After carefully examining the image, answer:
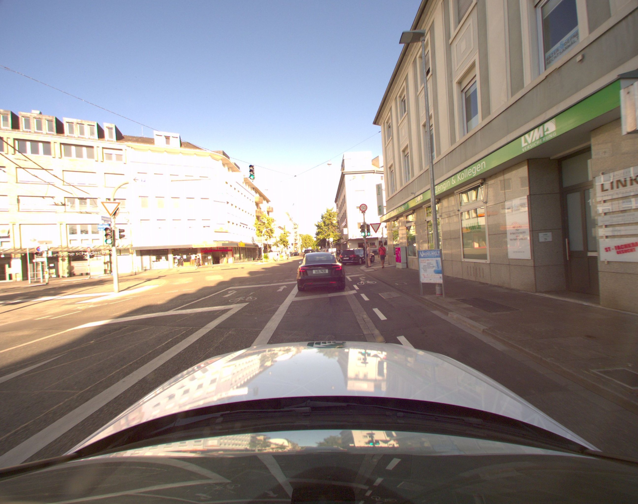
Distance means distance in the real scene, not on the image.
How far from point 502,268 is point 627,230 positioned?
2.98m

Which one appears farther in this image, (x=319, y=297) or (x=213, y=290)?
(x=213, y=290)

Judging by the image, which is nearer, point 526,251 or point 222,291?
point 526,251

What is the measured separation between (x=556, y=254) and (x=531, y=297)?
1376 millimetres

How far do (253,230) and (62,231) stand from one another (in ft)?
92.5

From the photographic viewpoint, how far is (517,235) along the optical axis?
623 cm

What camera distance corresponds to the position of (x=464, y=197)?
884 cm

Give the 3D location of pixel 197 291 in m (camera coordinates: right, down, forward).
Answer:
(-5.66, 1.78, 10.69)

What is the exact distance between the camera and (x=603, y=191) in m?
4.29

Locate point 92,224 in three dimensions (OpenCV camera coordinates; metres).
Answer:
(-28.21, -3.19, 29.13)

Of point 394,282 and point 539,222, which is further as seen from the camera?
point 394,282

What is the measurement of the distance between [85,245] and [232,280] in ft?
76.0

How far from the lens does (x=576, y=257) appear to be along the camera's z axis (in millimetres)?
5582

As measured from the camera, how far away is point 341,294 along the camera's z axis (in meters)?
8.16

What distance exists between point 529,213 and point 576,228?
94cm

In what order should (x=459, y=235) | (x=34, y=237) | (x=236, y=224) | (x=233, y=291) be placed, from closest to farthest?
(x=459, y=235) < (x=233, y=291) < (x=34, y=237) < (x=236, y=224)

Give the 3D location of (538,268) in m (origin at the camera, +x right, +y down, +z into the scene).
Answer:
(5.26, 0.44, 5.85)

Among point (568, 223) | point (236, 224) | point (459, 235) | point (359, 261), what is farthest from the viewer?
point (236, 224)

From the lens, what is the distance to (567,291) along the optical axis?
5656 millimetres

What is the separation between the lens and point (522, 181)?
5.99m

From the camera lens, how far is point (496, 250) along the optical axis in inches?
279

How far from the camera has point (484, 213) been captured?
7.39 m

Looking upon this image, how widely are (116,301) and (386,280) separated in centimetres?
1097
